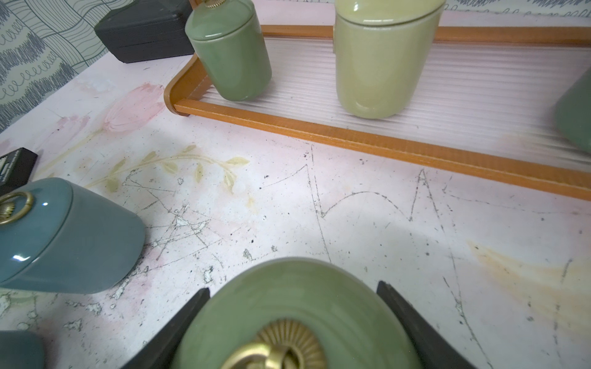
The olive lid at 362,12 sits 144 millimeters from the camera.
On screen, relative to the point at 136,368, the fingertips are higher.
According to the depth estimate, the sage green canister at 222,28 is 194 millimeters from the camera.
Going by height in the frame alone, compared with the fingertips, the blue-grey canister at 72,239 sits higher.
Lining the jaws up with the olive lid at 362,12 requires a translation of 47 millimeters right and 122 millimeters up.
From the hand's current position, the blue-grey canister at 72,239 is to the left.
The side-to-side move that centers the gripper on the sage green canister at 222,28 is 67 millimeters left.
